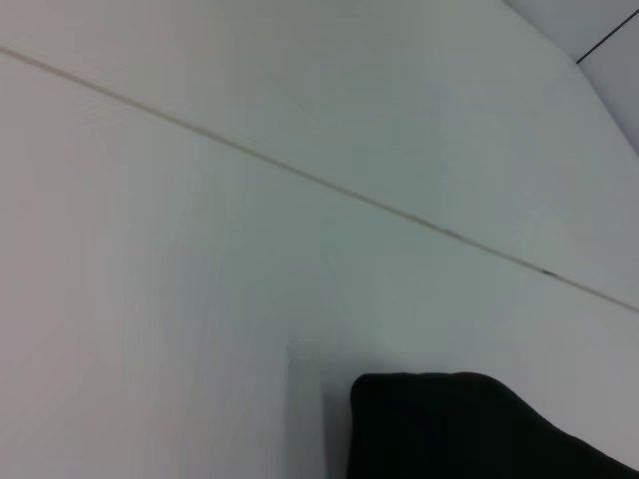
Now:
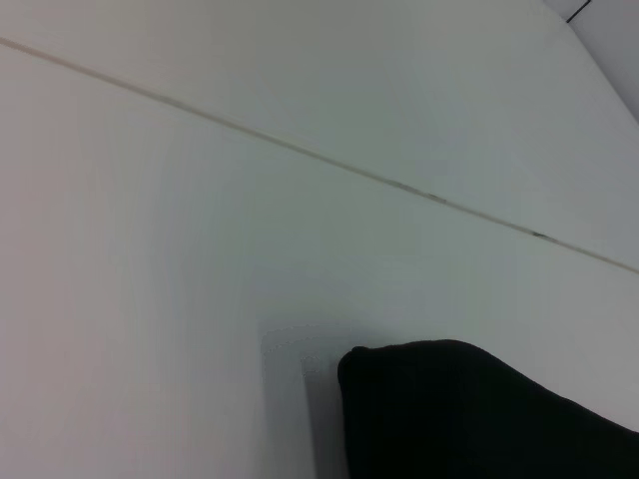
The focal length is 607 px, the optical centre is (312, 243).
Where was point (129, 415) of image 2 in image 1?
[162, 435]
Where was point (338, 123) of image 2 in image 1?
[360, 156]
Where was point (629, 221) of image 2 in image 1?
[634, 262]
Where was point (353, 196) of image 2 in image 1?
[373, 228]
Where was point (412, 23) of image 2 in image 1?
[430, 61]
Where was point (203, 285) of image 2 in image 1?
[232, 311]
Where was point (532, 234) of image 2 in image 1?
[541, 271]
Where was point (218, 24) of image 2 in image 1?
[249, 58]
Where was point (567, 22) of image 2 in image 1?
[577, 63]
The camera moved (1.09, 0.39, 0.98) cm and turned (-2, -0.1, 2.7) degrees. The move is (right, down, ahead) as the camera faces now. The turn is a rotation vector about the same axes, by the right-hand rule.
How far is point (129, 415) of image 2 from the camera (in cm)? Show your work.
Same point in image 1: (162, 435)
Lens distortion: small
With the camera's turn undone = (162, 435) rotated by (2, 0.1, -2.7) degrees = (173, 419)
Shift in x = 173 - 129 = 44 px
Pixels from centre = 173 - 312 = -139 px
Depth = (focal length * move right - pixels from centre * move ahead) / shift = (607 * 1.09 - (-139) * 0.98) / 44 = (661.63 - (-136.22)) / 44 = 797.85 / 44 = 18.1 cm
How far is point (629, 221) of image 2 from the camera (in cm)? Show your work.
Same point in image 1: (634, 262)
Lens distortion: small
With the camera's turn undone = (634, 262) rotated by (2, 0.1, -2.7) degrees = (635, 226)
Shift in x = 635 - 629 = 6 px, too small to triangulate
Estimated depth: about 57.3 cm
